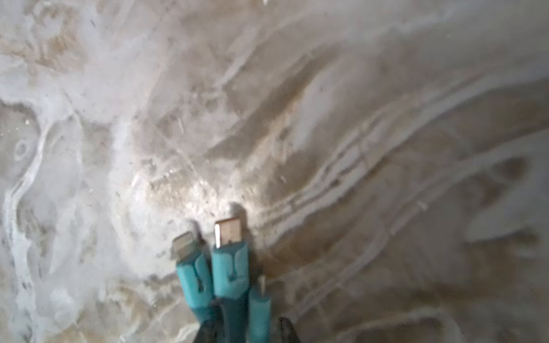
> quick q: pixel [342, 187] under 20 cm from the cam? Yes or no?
Yes
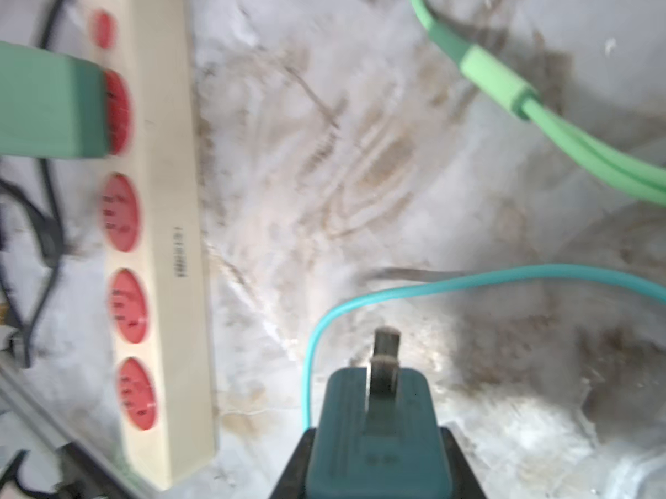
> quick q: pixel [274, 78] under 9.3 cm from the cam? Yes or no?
No
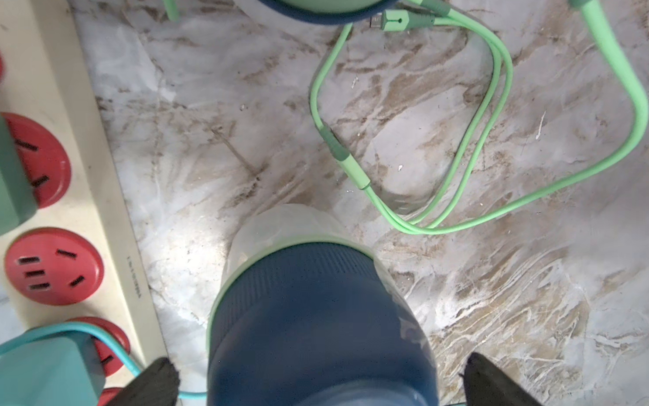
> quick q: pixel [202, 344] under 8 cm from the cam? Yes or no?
No
